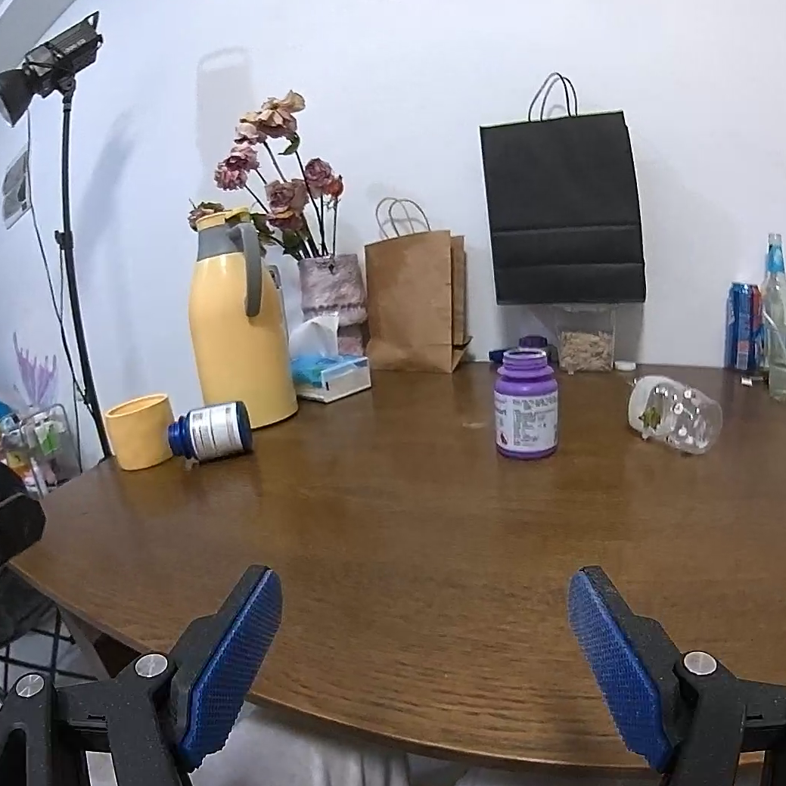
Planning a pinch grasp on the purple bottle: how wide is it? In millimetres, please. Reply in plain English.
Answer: Edge to edge, the purple bottle spans 62 mm.
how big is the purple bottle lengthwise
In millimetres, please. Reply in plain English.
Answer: Judging from the image, the purple bottle is about 107 mm long.
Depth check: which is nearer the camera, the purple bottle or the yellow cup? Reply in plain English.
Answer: Measured from the camera, the closer of the purple bottle and the yellow cup is the purple bottle.
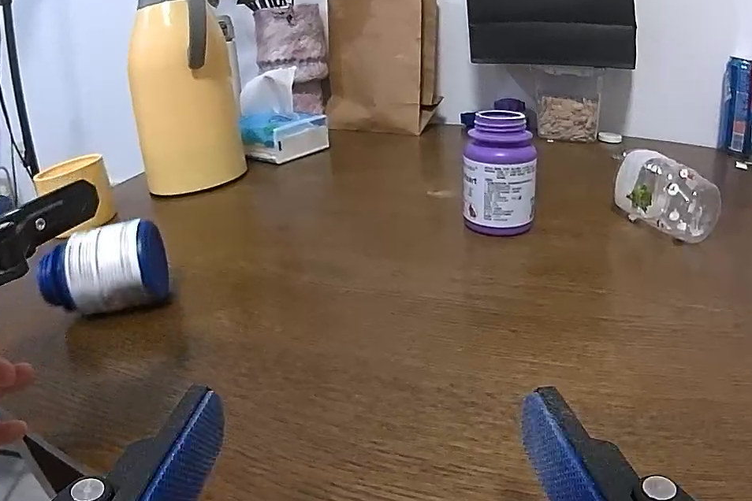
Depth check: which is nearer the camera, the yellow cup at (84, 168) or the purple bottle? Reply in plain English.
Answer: Measured from the camera, the closer of the yellow cup at (84, 168) and the purple bottle is the purple bottle.
